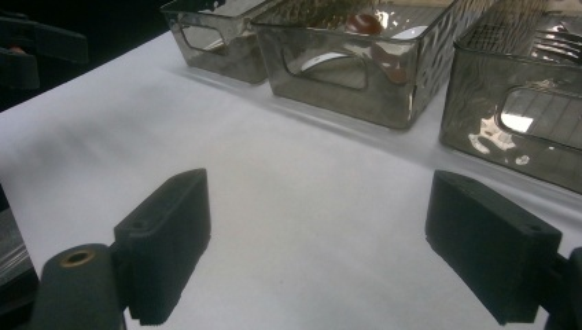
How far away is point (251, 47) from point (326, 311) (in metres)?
0.256

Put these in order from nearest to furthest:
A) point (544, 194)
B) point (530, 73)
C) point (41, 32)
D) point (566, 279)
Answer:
point (566, 279) < point (530, 73) < point (544, 194) < point (41, 32)

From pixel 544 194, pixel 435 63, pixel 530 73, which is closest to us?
pixel 530 73

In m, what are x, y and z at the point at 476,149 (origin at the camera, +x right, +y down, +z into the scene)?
(0.127, -0.011, 0.202)

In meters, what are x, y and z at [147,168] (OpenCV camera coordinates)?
(-0.131, 0.003, 0.273)

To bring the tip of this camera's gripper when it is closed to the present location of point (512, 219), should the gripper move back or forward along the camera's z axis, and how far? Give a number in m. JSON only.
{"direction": "back", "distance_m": 0.046}

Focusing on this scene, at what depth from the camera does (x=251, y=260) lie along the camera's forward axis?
0.187 m

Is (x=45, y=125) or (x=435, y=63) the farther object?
(x=45, y=125)

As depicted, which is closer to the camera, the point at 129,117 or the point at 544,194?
the point at 544,194

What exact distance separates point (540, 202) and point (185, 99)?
1.101 feet

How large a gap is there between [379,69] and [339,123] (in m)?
0.064

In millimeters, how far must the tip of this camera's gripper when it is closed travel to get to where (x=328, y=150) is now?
133

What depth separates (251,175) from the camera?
9.47 inches

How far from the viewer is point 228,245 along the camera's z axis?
199 mm

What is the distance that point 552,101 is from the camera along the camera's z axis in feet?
0.738

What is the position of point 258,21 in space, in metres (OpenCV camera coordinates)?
(-0.030, -0.138, 0.285)

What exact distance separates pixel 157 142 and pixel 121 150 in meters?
0.038

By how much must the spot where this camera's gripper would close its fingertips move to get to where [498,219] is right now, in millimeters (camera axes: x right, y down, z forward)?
(39, 6, -45)

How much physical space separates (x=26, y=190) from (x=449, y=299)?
0.363 m

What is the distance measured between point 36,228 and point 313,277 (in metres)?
0.236

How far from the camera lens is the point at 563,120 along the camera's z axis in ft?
0.699

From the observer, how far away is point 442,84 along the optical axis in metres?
0.266

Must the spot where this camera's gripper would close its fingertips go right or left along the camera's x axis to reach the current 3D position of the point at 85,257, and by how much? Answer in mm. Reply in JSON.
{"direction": "left", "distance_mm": 50}

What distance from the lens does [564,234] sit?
16.2cm

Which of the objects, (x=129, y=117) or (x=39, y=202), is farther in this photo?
(x=129, y=117)

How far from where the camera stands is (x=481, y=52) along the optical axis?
6.37 inches

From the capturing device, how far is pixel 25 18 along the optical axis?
0.845 feet
